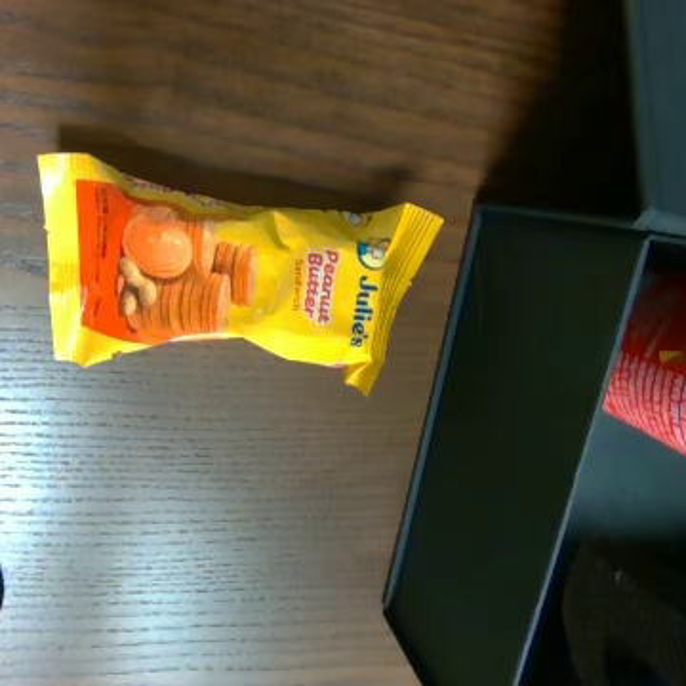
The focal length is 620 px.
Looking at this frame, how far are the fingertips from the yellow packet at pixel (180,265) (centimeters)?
10.8 centimetres
